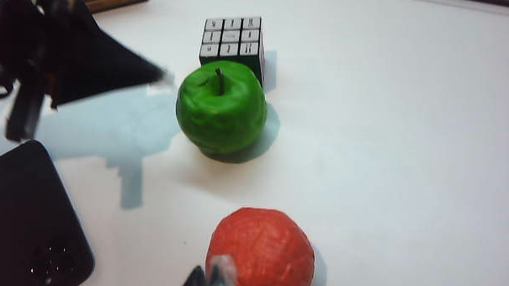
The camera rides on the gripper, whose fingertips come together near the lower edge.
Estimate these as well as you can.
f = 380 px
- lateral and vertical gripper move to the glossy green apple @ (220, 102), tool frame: left: 1.5 centimeters, then down: 6.4 centimeters
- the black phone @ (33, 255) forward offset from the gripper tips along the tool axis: 14.2 centimeters
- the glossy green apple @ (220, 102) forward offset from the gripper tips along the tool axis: 20.9 centimeters
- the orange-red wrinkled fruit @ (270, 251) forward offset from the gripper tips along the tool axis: 9.5 centimeters
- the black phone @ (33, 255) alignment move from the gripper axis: left: 16.4 centimeters, then down: 16.9 centimeters
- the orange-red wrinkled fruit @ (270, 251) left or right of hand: right
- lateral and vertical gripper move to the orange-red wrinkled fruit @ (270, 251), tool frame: right: 2.2 centimeters, then down: 10.4 centimeters
